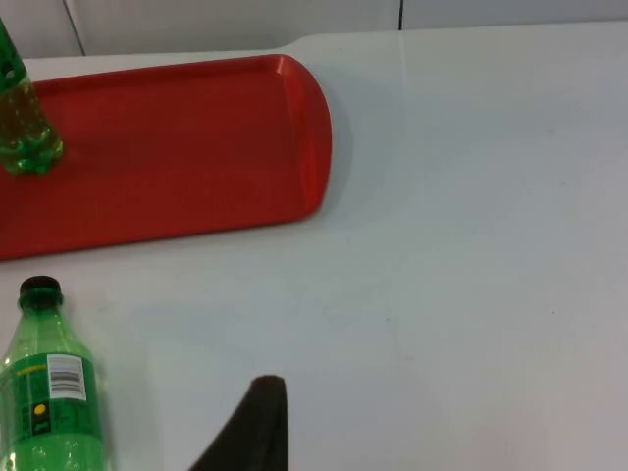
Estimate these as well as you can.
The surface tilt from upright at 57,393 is 62°.
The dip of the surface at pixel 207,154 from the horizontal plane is 1°.
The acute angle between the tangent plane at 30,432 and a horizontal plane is 4°.
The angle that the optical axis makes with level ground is 48°.
